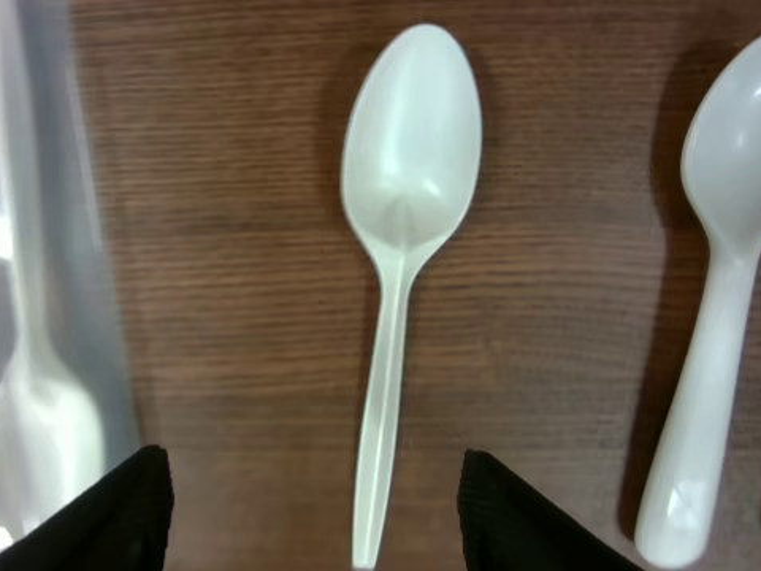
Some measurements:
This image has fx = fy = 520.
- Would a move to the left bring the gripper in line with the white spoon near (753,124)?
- nope
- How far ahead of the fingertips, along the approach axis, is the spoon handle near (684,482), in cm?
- 4.5 centimeters
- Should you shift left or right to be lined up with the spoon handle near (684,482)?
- right
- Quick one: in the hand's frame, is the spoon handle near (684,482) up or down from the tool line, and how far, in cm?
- down 4.9 centimeters
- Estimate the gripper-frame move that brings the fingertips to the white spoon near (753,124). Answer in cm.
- right 11.6 centimeters / up 5.3 centimeters / forward 7.0 centimeters
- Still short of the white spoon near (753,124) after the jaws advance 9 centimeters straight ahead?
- nope
